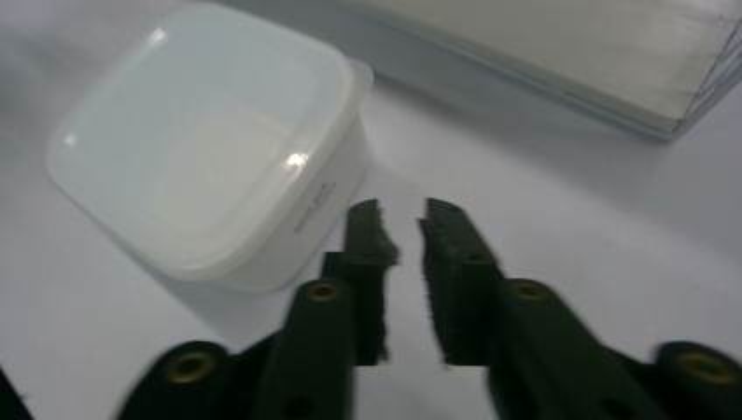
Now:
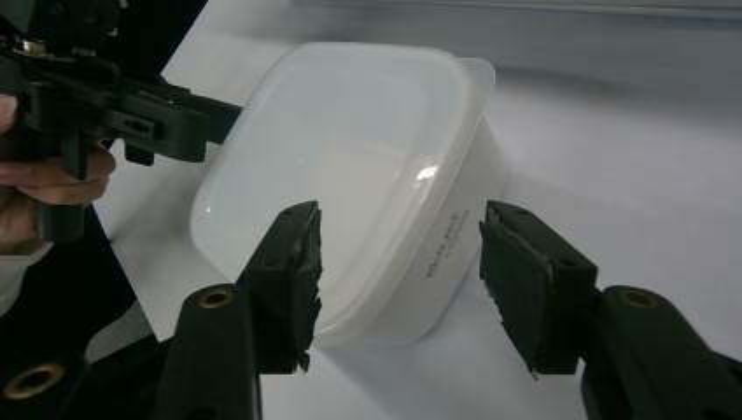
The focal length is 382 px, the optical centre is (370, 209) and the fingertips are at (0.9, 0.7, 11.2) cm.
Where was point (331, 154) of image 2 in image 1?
[216, 116]
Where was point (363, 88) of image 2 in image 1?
[257, 62]
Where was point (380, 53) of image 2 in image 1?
[279, 35]
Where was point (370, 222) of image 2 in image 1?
[246, 182]
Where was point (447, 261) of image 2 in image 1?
[313, 221]
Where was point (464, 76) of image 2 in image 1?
[349, 74]
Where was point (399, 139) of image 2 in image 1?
[285, 116]
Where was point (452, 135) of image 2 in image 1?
[331, 121]
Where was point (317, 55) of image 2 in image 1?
[214, 16]
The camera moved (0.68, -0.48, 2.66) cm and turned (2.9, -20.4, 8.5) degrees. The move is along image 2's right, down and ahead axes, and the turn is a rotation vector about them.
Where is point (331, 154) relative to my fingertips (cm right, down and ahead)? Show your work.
In image 1: (216, 116)
Lens distortion: small
Without the rotation = (216, 116) rotated by (-2.9, 20.4, -8.5) degrees = (351, 155)
Parallax in x = 351 − 331 = 20 px
Pixels from centre = 351 − 370 = -19 px
Depth = (focal length × move right − pixels from centre × move ahead) ÷ parallax = (382 × 0.68 − (-19) × 2.66) ÷ 20 = (259.76 − (-50.54)) ÷ 20 = 310.3 ÷ 20 = 15.5 cm
Right of the camera = (x − centre x) × depth ÷ focal length = (331 − 370) × 15.5 ÷ 382 = -1.6 cm
Down from the camera = (y − centre y) × depth ÷ focal length = (154 − 209) × 15.5 ÷ 382 = -2.2 cm
Offset = (right, down, depth) − fingertips = (-1.6, -2.2, 15.5) − (0.9, 0.7, 11.2) = (-2.5, -2.9, 4.3) cm
Would the fingertips close on that exact spot? no
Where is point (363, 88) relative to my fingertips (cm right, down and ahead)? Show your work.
In image 1: (257, 62)
Lens distortion: small, but there's too little parallax to triangulate reliably
Depth ≈ 14.9 cm
Right of the camera = (x − centre x) × depth ÷ focal length = (363 − 370) × 14.9 ÷ 382 = -0.3 cm
Down from the camera = (y − centre y) × depth ÷ focal length = (88 − 209) × 14.9 ÷ 382 = -4.7 cm
Offset = (right, down, depth) − fingertips = (-0.3, -4.7, 14.9) − (0.9, 0.7, 11.2) = (-1.2, -5.4, 3.7) cm
Would the fingertips close on that exact spot? no
